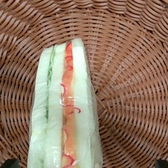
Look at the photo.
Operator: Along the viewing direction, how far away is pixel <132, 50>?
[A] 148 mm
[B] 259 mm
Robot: B
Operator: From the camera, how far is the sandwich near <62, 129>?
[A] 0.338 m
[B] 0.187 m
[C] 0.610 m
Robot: B
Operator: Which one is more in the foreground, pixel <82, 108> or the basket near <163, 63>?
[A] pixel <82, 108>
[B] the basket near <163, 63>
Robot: A
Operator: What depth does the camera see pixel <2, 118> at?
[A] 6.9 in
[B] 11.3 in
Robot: B
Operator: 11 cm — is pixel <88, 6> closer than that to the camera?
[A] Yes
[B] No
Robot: B
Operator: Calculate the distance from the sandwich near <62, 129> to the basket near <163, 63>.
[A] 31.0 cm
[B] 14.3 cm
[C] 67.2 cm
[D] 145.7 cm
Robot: B
